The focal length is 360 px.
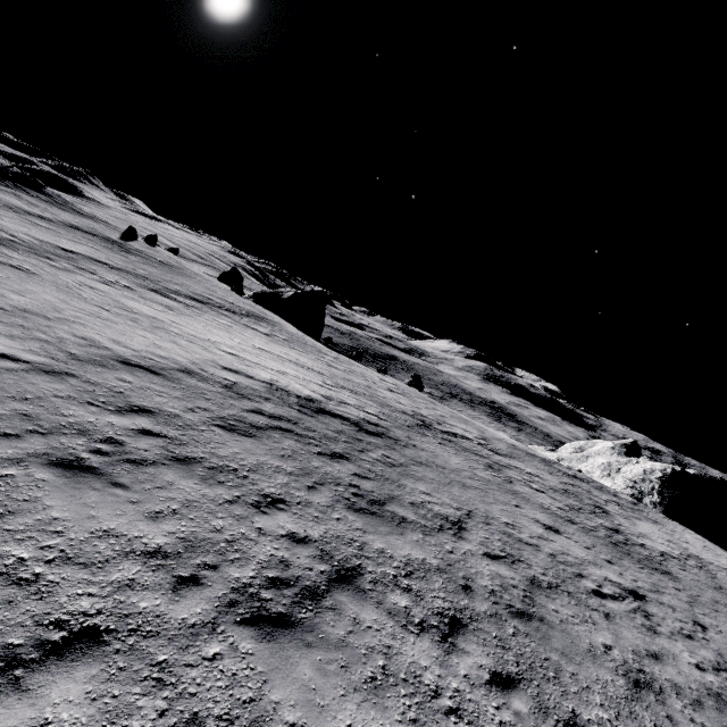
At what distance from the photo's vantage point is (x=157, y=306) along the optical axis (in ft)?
66.1

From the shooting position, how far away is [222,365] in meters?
15.2

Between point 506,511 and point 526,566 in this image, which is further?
point 506,511

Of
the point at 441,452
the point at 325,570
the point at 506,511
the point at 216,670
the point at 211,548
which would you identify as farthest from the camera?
the point at 441,452

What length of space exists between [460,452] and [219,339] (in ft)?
46.4

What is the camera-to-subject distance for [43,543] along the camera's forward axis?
15.4 feet

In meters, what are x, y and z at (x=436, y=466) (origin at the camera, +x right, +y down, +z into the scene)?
(3.08, 4.32, 15.28)

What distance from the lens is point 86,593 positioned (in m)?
4.34

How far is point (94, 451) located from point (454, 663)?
7.25 meters

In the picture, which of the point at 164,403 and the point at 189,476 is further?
the point at 164,403

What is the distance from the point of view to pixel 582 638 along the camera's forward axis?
26.5 feet

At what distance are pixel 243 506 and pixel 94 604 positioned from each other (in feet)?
9.92

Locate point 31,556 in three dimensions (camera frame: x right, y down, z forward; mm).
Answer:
(-4085, 2367, 4469)

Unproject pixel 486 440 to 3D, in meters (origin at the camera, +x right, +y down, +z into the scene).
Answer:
(8.66, 5.39, 25.53)

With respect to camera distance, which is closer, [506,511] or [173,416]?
[173,416]

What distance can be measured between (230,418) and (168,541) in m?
5.30

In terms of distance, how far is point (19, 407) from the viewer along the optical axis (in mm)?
6988

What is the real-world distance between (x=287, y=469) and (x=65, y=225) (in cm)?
3802

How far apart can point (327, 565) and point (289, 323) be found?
133ft

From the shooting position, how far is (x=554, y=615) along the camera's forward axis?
27.9 ft

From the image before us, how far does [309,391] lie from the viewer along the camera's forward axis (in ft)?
57.5

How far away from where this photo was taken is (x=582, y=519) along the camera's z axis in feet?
56.5

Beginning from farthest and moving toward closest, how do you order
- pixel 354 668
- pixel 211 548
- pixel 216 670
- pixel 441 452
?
1. pixel 441 452
2. pixel 211 548
3. pixel 354 668
4. pixel 216 670
